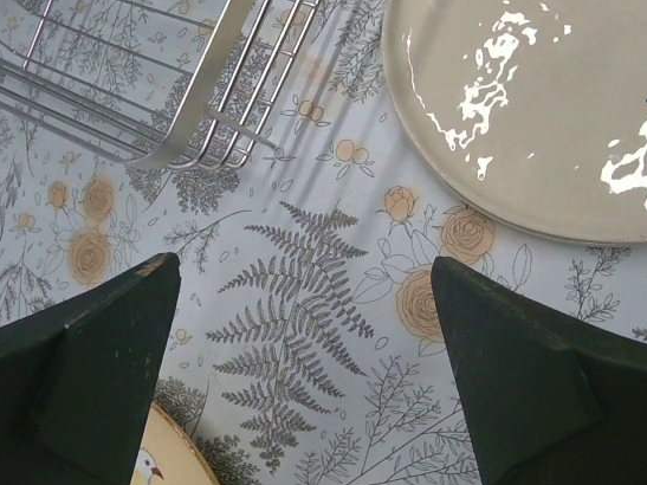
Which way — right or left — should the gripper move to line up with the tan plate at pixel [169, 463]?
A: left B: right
A
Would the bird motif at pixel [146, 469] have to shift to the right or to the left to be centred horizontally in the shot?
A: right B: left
A
